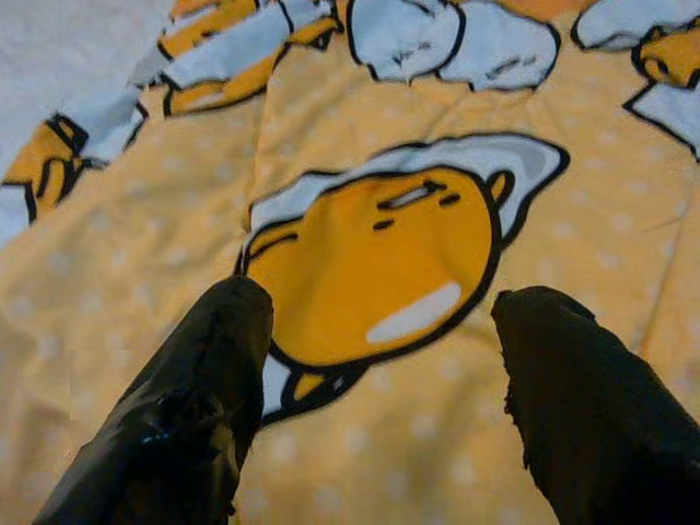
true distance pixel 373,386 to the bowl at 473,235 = No bowl in this image
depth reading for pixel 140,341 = 21.4 centimeters
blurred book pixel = Not visible
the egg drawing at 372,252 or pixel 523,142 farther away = Pixel 523,142
